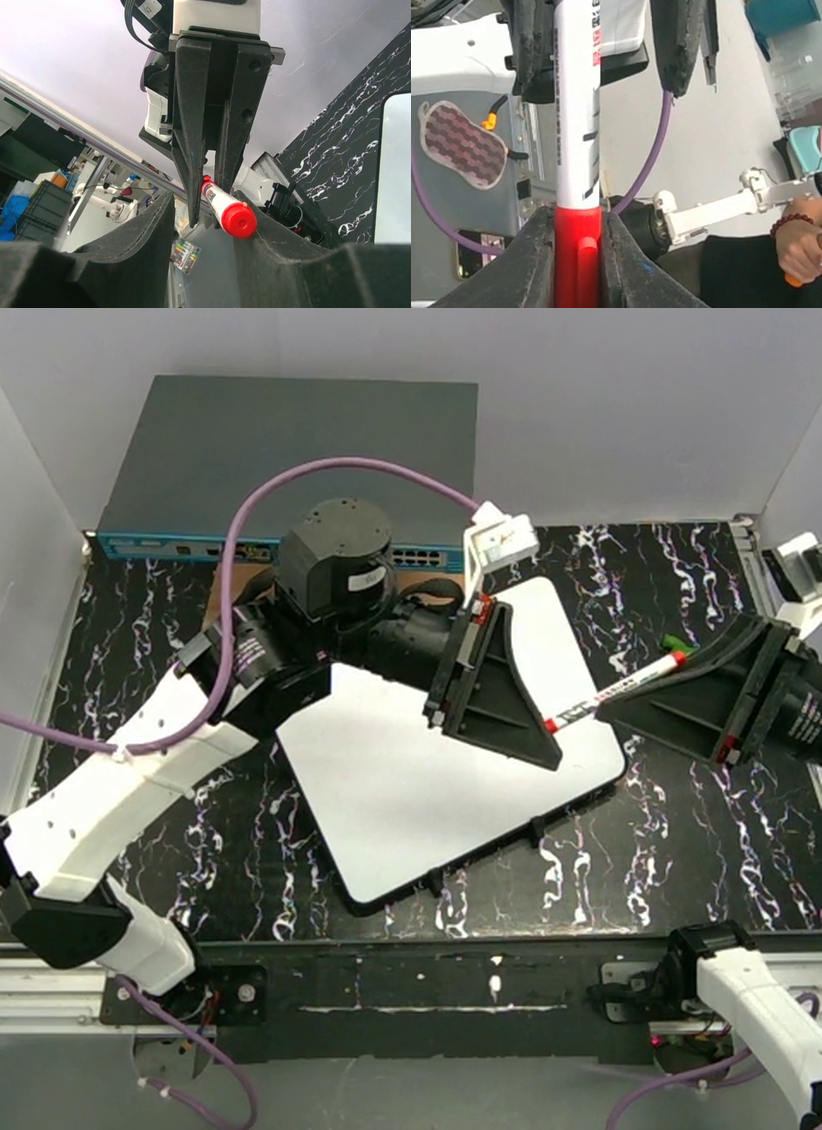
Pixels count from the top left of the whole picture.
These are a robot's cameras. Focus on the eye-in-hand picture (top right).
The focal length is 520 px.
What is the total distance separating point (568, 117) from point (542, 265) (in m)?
0.035

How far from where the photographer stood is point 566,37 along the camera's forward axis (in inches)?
4.45

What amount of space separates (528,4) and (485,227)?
2.309 feet

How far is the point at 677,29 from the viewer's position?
4.67 inches

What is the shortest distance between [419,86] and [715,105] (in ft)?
6.133

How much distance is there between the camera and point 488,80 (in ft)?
1.532

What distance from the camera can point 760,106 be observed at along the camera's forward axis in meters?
2.182

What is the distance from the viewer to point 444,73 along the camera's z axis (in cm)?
44.7

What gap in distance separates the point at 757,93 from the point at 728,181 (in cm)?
39.7

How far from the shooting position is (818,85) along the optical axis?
7.857 ft

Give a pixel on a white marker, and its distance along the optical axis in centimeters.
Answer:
(578, 43), 11.3 centimeters

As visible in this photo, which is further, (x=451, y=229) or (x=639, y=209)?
(x=639, y=209)

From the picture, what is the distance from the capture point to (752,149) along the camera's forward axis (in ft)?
6.994

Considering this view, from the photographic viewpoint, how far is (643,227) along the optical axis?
41.84 inches

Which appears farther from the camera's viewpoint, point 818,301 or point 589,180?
point 818,301

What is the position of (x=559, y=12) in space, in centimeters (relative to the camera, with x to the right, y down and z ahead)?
(-1.3, -3.1, 11.3)

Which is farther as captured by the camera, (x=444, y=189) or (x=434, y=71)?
(x=444, y=189)

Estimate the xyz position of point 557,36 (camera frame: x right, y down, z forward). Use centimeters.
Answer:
(-1.3, -2.6, 11.4)
